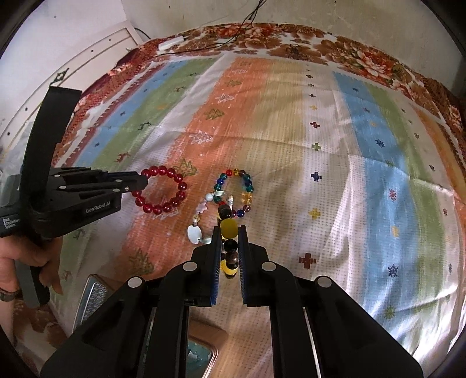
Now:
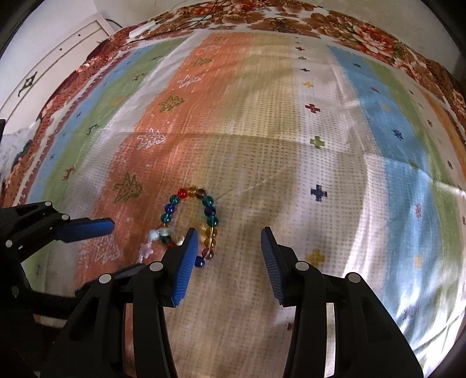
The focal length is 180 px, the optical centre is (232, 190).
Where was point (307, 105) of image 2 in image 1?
[311, 122]
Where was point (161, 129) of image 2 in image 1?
[208, 132]
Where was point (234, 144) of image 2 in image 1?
[263, 145]
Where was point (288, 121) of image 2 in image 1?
[298, 133]
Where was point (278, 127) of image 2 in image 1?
[291, 136]
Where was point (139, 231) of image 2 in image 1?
[195, 197]
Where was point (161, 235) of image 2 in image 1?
[214, 196]
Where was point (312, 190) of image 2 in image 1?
[312, 174]
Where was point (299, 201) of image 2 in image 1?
[303, 179]
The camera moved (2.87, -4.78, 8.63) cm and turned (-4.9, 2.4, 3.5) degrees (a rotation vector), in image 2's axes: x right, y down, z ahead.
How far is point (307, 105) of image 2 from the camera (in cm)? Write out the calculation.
Match in image 1: (311, 122)
Lens distortion: too large to triangulate
Depth by eye ~ 19.2 cm
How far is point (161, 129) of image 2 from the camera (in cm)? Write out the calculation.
Match in image 1: (208, 132)
Lens distortion: too large to triangulate
Depth by eye ~ 20.2 cm
